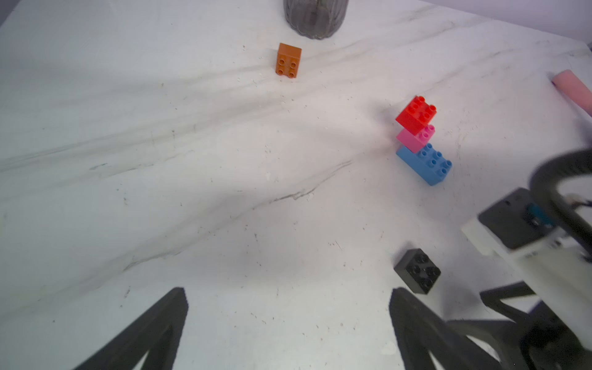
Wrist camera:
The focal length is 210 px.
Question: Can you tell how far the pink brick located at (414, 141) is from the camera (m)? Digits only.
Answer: 0.261

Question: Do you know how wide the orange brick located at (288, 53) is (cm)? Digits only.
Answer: 3.1

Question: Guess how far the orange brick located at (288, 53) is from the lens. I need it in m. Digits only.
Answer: 0.282

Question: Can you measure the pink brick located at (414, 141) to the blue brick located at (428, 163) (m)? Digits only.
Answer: 0.035

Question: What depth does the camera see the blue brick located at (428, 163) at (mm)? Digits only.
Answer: 269

